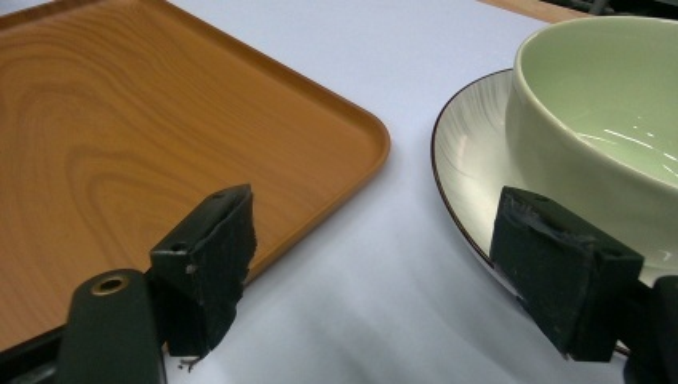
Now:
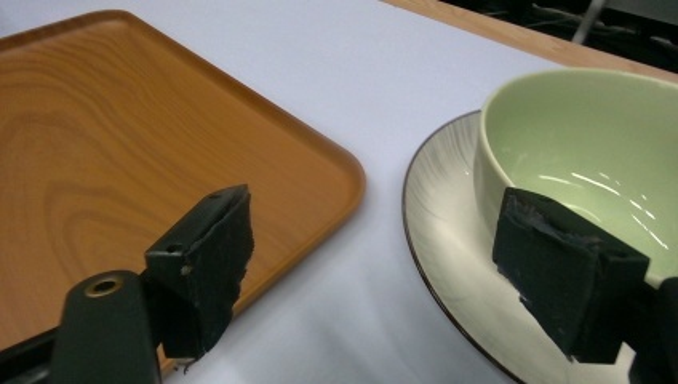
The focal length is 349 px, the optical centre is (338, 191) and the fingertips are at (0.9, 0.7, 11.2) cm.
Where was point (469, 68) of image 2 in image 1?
[487, 37]
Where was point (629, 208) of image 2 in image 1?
[661, 159]
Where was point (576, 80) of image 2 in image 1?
[611, 29]
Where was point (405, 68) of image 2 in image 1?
[421, 37]
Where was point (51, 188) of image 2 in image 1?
[72, 151]
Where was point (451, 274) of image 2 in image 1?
[484, 228]
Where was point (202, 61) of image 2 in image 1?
[216, 31]
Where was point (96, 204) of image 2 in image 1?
[118, 166]
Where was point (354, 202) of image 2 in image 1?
[378, 162]
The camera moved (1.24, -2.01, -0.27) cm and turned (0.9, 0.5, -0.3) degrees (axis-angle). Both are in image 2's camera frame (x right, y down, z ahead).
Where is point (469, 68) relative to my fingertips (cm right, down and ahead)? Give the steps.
Match in image 1: (487, 37)
Lens distortion: small
Corrected for the turn = (487, 37) rotated by (-0.9, -0.5, 0.3) degrees = (483, 45)
Shift in y = 45 - 68 = -23 px
Pixels from centre = 45 - 191 = -146 px
Depth = (focal length * move down - pixels from centre * move ahead) / shift = (349 * (-2.01) - (-146) * (-0.27)) / (-23) = (-701.49 - 39.42) / (-23) = -740.91 / (-23) = 32.2 cm
Right of the camera ≈ 12.2 cm
Down from the camera ≈ -11.5 cm
From the fingertips = (right, down, depth) - fingertips = (12.2, -11.5, 32.2) - (0.9, 0.7, 11.2) = (11.3, -12.2, 21.0) cm
Between the fingers? no
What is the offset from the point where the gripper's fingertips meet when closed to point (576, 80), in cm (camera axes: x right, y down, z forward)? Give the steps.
Match in image 1: (611, 29)
Lens distortion: small
Corrected for the turn = (611, 29) rotated by (-0.9, -0.5, 0.3) degrees = (605, 38)
Shift in y = 38 - 80 = -42 px
Pixels from centre = 38 - 191 = -153 px
Depth = (focal length * move down - pixels from centre * move ahead) / shift = (349 * (-2.01) - (-153) * (-0.27)) / (-42) = (-701.49 - 41.31) / (-42) = -742.8 / (-42) = 17.7 cm
Right of the camera = (x - centre x) * depth / focal length = (576 - 338) * 17.7 / 349 = 12.1 cm
Down from the camera = (y - centre y) * depth / focal length = (80 - 191) * 17.7 / 349 = -5.6 cm
From the fingertips = (right, down, depth) - fingertips = (12.1, -5.6, 17.7) - (0.9, 0.7, 11.2) = (11.2, -6.3, 6.5) cm
Between the fingers? no
